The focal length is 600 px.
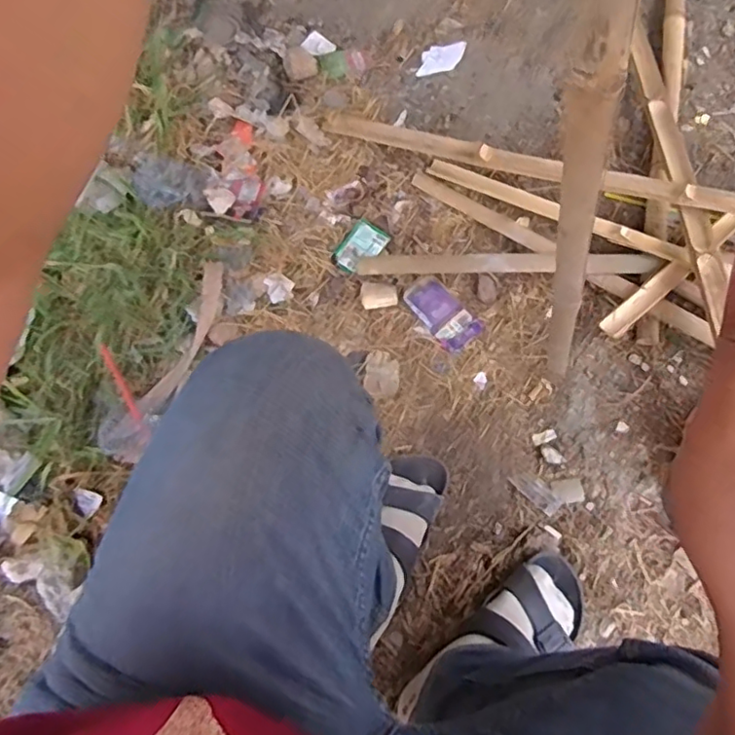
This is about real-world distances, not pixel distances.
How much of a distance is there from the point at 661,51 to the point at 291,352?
96.2cm

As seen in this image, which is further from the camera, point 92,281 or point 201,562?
point 92,281

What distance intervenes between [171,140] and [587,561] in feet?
3.063

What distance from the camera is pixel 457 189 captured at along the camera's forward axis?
98.9cm

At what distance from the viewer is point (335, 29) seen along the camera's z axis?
111.6 cm

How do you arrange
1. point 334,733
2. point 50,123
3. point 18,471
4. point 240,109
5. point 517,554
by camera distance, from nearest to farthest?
point 50,123
point 334,733
point 517,554
point 18,471
point 240,109

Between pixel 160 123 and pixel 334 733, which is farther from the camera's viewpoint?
pixel 160 123

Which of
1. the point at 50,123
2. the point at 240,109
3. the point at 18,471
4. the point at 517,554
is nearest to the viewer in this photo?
the point at 50,123

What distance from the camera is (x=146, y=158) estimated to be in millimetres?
1040

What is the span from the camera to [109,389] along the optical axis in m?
0.913

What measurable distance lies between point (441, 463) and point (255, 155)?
0.612m

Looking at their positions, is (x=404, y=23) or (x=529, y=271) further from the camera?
(x=404, y=23)

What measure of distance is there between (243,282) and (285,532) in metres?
0.604

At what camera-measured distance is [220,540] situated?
0.434 meters

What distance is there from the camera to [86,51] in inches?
7.10

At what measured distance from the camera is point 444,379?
0.896 metres

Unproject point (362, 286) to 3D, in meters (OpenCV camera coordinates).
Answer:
(-0.004, -0.131, 0.954)

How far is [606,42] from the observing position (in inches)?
10.75

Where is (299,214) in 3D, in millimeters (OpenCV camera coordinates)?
(-111, -260, 1007)

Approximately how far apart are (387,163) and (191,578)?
2.555 ft

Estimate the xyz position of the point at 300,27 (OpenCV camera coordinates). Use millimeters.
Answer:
(-126, -653, 1112)

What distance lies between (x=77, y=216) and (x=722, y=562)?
101.4 centimetres

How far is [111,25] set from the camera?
0.180 meters
